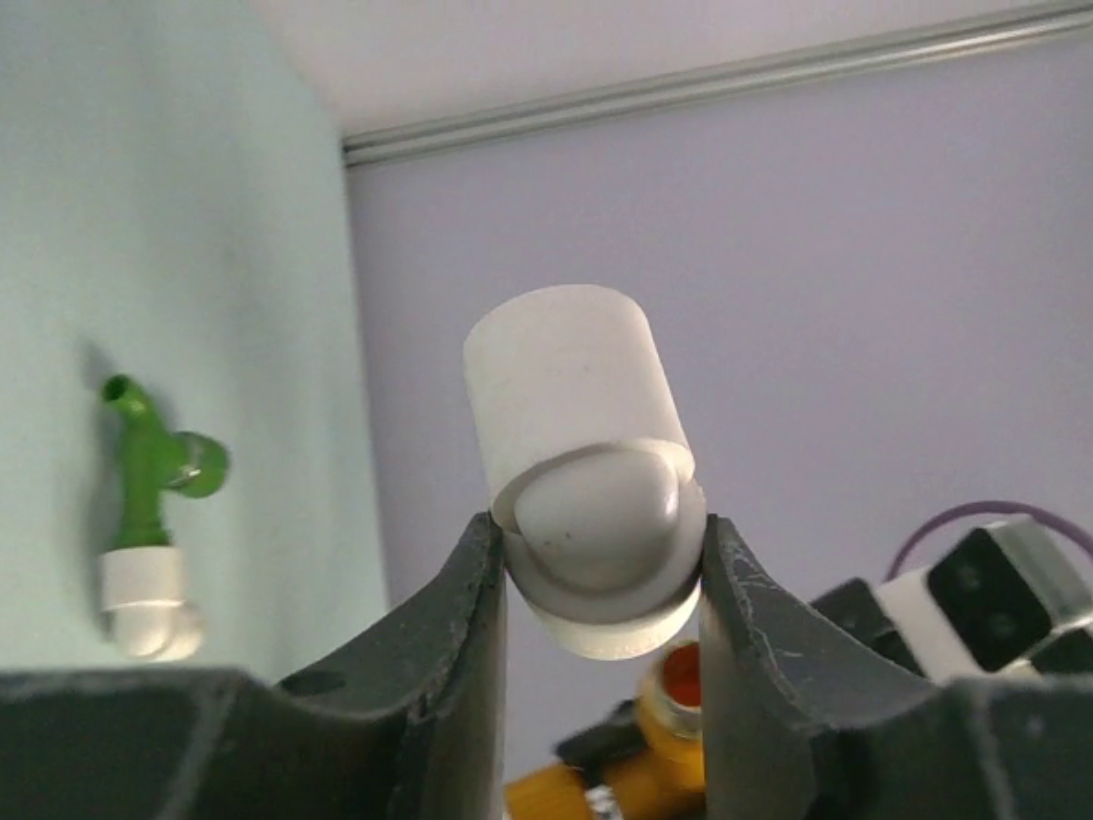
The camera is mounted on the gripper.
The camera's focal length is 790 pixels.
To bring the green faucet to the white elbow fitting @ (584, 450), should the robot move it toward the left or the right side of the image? right
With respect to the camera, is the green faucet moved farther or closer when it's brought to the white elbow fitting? closer
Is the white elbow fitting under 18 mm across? No.
